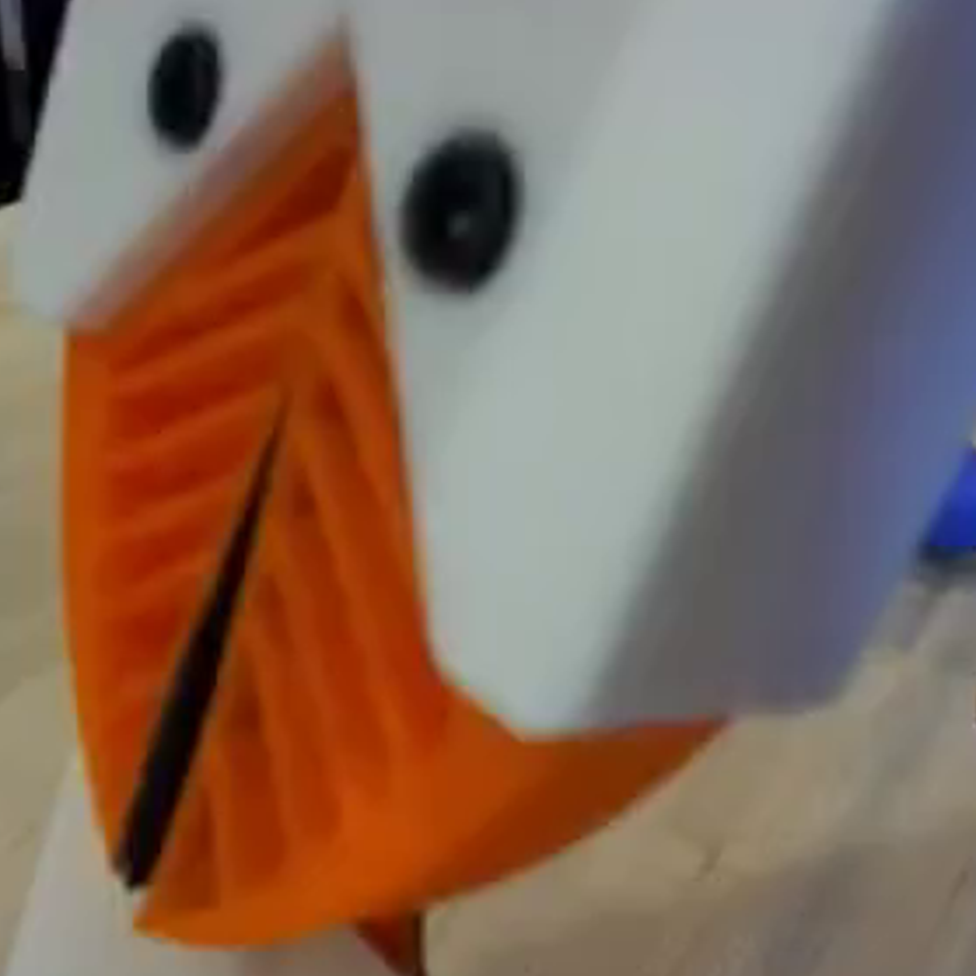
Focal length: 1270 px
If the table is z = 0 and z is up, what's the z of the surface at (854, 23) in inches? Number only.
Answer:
10.6
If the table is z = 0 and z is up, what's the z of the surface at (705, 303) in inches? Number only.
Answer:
10.1
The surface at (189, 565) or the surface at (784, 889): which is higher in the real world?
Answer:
surface at (189, 565)
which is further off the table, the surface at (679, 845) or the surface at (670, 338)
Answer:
surface at (670, 338)
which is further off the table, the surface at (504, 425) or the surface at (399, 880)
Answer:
surface at (504, 425)
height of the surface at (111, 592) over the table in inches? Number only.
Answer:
8.2
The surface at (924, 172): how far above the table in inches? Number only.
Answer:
10.4
